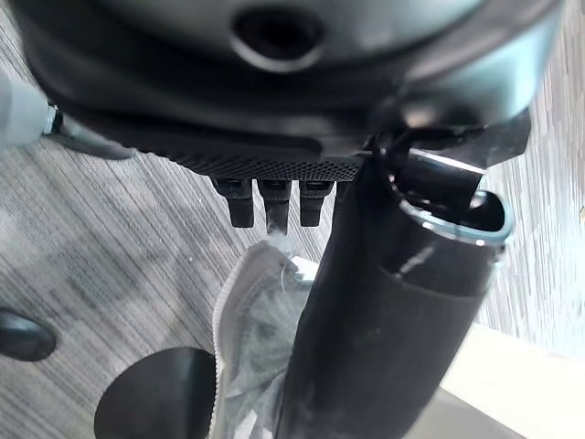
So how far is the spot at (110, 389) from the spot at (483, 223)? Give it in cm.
About 70.2 centimeters.
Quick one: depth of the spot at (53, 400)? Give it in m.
About 0.499 meters.
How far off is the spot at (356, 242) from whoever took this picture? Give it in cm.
About 5.4 centimeters.
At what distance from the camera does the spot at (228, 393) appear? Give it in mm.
About 107 millimeters.
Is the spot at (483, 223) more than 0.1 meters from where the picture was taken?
Nope.
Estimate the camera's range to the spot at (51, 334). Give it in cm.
About 47.6 centimeters.
